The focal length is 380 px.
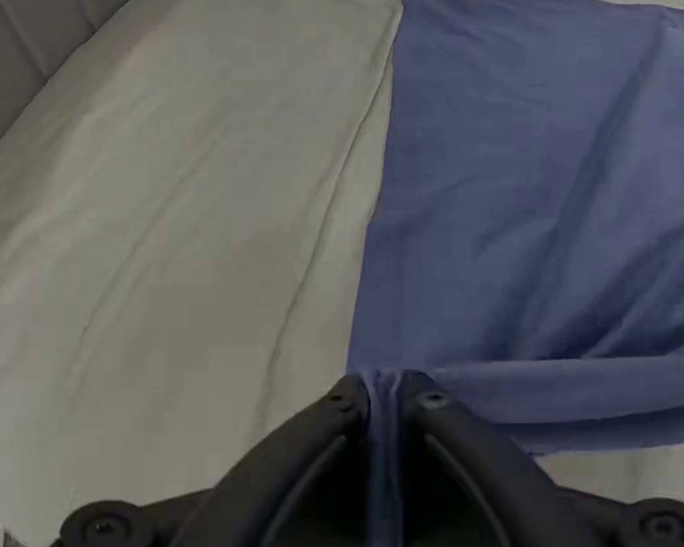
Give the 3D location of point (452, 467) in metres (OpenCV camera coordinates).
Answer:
(0.022, 0.041, 0.071)

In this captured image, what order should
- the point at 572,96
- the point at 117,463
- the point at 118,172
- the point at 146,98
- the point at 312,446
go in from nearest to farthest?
the point at 312,446, the point at 117,463, the point at 572,96, the point at 118,172, the point at 146,98

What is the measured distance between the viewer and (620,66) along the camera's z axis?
22.7 centimetres

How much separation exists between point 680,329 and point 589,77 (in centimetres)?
20.4

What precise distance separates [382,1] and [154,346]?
0.388 metres

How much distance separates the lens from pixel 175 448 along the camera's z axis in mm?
173

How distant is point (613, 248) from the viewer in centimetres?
16.9

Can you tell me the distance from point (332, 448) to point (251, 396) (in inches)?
4.31

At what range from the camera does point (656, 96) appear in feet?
0.674

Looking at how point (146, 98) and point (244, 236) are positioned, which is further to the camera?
point (146, 98)

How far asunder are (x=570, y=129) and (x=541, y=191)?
62mm

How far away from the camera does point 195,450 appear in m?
0.172

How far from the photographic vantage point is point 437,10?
299 millimetres

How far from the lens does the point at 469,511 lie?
64 mm

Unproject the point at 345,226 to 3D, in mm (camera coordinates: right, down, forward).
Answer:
(2, -26, 215)

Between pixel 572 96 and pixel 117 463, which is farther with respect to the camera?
pixel 572 96

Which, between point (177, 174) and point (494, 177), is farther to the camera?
point (177, 174)

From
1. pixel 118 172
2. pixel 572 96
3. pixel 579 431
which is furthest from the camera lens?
pixel 118 172

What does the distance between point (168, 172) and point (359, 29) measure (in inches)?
8.64

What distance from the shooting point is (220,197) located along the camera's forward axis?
0.799 ft

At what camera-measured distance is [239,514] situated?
5.8cm

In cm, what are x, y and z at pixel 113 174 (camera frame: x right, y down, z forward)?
(-19.5, -7.6, 28.2)

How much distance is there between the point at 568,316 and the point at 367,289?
10.0 cm
